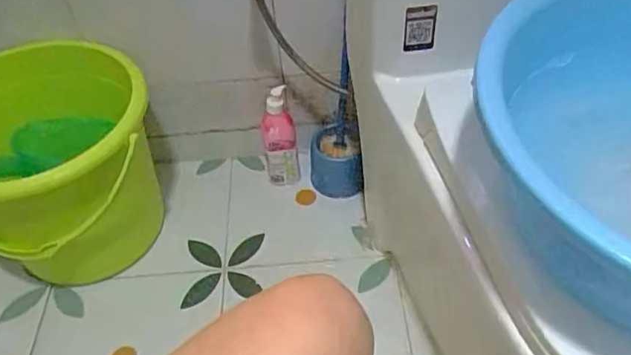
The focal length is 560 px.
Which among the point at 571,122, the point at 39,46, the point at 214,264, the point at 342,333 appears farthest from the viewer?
the point at 214,264

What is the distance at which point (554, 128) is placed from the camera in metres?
0.505

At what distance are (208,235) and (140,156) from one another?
11.09 inches

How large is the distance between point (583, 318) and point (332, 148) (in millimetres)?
673

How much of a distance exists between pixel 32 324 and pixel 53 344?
0.048m

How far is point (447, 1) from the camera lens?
85.2 cm

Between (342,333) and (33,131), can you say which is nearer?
(342,333)

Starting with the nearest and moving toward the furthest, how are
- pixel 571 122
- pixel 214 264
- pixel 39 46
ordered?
1. pixel 571 122
2. pixel 39 46
3. pixel 214 264

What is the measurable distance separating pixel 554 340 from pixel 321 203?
0.681 metres

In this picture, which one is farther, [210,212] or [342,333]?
[210,212]

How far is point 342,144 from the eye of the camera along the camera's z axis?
3.475 ft

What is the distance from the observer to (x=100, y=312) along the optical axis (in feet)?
3.332

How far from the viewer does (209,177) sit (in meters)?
1.140

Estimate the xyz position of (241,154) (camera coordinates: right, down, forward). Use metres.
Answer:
(-0.151, -0.047, 1.151)

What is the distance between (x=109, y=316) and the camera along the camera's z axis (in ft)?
3.352

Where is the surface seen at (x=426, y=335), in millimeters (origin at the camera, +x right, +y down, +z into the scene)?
(181, 257, 921)

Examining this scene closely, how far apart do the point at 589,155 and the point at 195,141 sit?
2.713 feet

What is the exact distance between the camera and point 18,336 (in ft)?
3.224

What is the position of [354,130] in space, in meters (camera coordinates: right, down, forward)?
(0.073, -0.087, 1.035)

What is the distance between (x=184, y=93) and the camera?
1.090 meters

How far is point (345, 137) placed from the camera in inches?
41.39

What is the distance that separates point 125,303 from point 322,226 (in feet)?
1.227

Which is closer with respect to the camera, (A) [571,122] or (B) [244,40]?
(A) [571,122]
